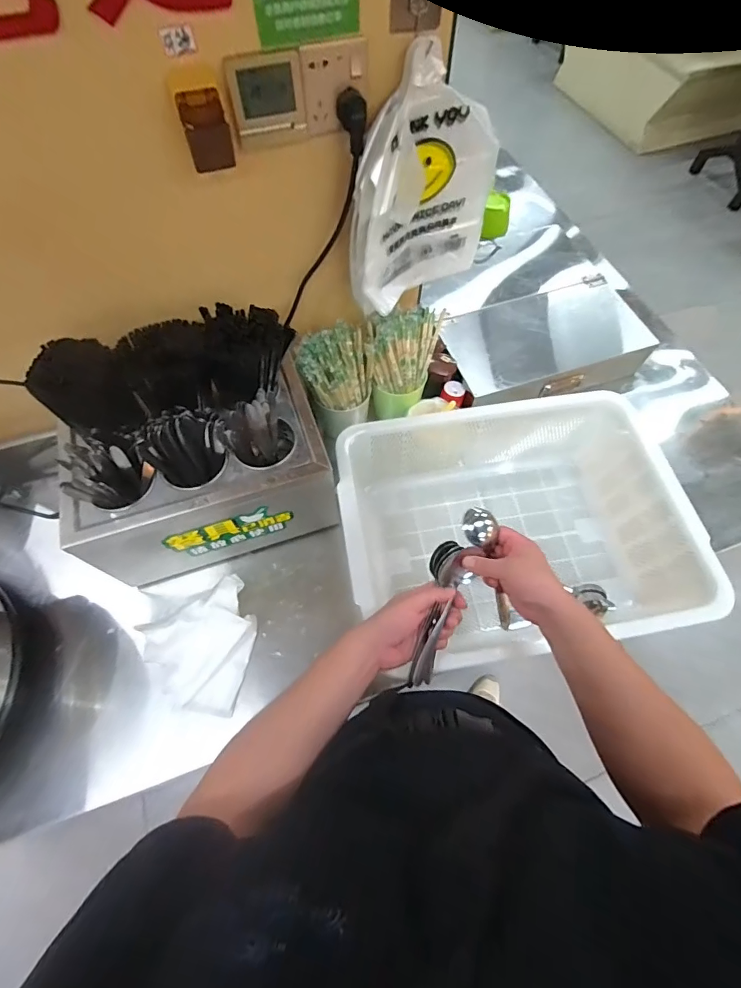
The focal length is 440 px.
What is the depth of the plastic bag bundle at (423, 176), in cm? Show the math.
Opposite edges: (436, 36), (369, 316)
Physical size parallel to the image plane: about 44.1 cm
Size in the image = sqrt((436 - 369)^2 + (316 - 36)^2) = 288 px
Distance from the camera = focal length * physical size / size in the image = 440 * 44.1 / 288 = 67.4 cm
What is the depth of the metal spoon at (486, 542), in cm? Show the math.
Opposite edges: (465, 512), (510, 624)
Physical size parallel to the image plane: about 16.8 cm
Size in the image = sqrt((510 - 465)^2 + (624 - 512)^2) = 121 px
Distance from the camera = focal length * physical size / size in the image = 440 * 16.8 / 121 = 61.1 cm
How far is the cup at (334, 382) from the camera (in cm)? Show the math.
Opposite edges: (334, 325), (334, 442)
Physical size parallel to the image plane: about 23.1 cm
Size in the image = 442 - 325 = 117 px
Distance from the camera = focal length * physical size / size in the image = 440 * 23.1 / 117 = 86.9 cm
